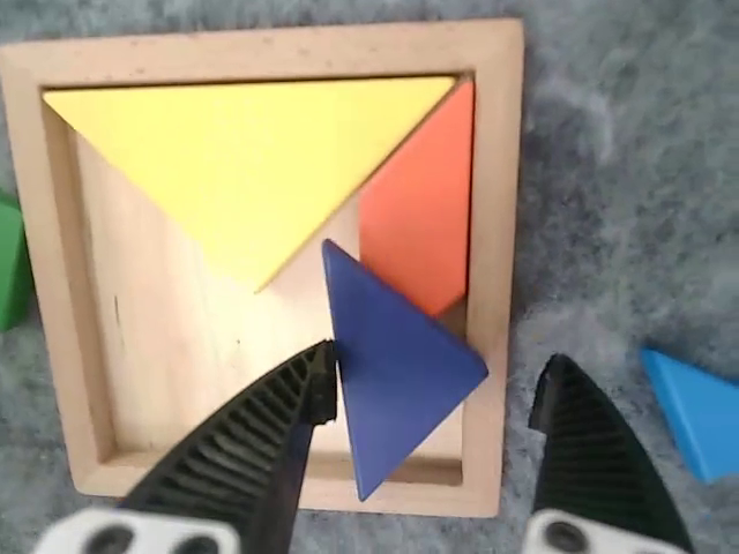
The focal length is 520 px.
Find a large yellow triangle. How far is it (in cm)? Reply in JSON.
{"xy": [248, 150], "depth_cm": 12.2}
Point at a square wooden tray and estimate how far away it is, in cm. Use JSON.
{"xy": [67, 329], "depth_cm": 13.9}
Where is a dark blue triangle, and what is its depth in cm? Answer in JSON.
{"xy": [394, 364], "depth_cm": 11.9}
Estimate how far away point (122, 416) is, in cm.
15.1
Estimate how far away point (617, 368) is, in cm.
13.4
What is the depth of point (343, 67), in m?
0.116
